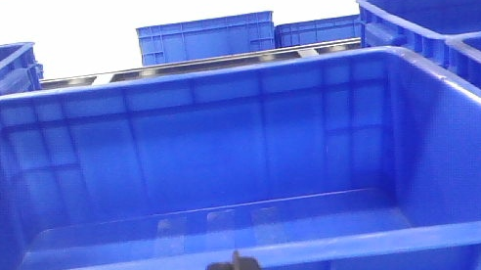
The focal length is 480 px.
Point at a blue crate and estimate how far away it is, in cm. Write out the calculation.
Pixel: (240, 33)
Opposite edges: (140, 47), (273, 29)
Span in pixels = sqrt((273 - 140)^2 + (47 - 29)^2) = 134 px
Real span: about 41.8 cm
Distance from the camera = focal length * real span / span in pixels = 480 * 41.8 / 134 = 149.7 cm
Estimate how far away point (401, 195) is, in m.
0.50
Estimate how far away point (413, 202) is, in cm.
46.9
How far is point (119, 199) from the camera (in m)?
0.54
